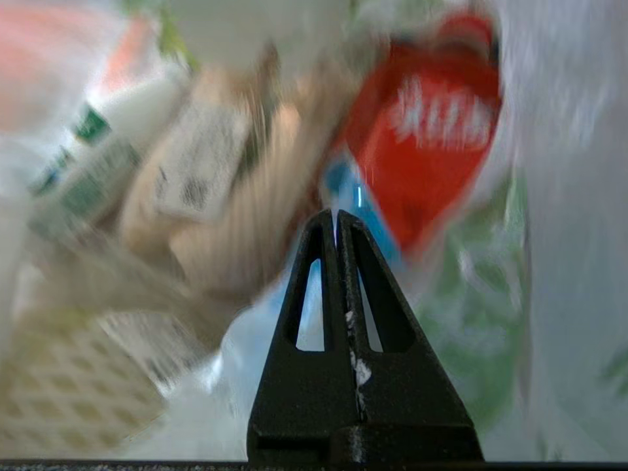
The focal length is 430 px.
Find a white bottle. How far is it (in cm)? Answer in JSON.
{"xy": [80, 185], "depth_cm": 22.6}
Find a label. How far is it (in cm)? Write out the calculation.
Location: (208, 138)
Endpoints: (185, 216), (217, 105)
Size in pixels = sqrt((217 - 185)^2 + (216 - 105)^2) = 116 px
Physical size: about 6.3 cm
Depth = focal length * physical size / size in pixels = 430 * 6.3 / 116 = 23.4 cm
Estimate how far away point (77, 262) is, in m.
0.222
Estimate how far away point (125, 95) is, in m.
0.245
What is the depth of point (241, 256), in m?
0.212
